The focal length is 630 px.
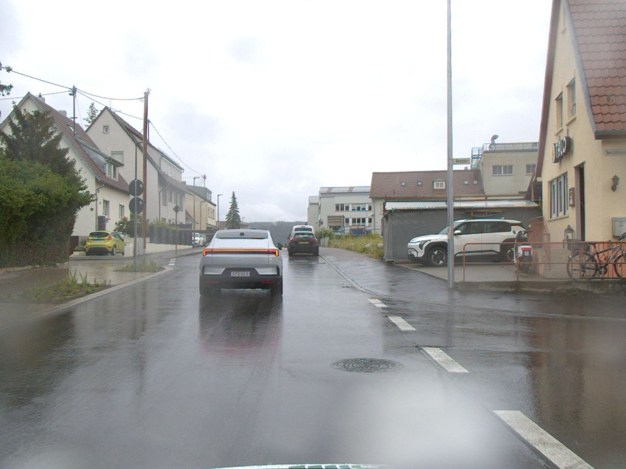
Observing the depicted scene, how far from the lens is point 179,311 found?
1380 cm

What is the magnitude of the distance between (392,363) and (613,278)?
959 centimetres

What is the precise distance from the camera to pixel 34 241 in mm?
21862

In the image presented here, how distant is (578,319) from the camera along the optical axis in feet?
48.8

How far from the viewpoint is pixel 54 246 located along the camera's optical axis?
23.9 m

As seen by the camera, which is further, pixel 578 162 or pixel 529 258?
pixel 578 162

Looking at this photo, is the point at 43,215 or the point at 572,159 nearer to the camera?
the point at 572,159

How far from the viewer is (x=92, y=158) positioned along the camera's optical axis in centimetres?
4464

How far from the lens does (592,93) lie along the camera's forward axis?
16635 millimetres

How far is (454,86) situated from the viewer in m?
15.7

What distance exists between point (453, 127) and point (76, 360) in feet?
49.8

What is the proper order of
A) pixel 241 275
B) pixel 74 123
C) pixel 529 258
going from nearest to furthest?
pixel 241 275, pixel 529 258, pixel 74 123

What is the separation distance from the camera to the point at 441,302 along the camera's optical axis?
13.3 m

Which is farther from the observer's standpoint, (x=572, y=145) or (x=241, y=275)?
(x=572, y=145)

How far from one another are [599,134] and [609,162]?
740 millimetres

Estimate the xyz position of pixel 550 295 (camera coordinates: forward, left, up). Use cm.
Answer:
(1471, -551, -134)

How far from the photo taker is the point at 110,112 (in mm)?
59722

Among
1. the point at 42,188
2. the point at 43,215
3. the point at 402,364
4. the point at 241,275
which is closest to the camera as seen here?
the point at 402,364

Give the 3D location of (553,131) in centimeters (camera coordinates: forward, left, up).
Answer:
(2226, -844, 345)

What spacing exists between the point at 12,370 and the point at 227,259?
8.10m

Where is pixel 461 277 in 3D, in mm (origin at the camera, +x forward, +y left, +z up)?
(15459, -3626, -1007)

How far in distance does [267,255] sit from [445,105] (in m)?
5.77

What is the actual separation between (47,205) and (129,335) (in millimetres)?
13160
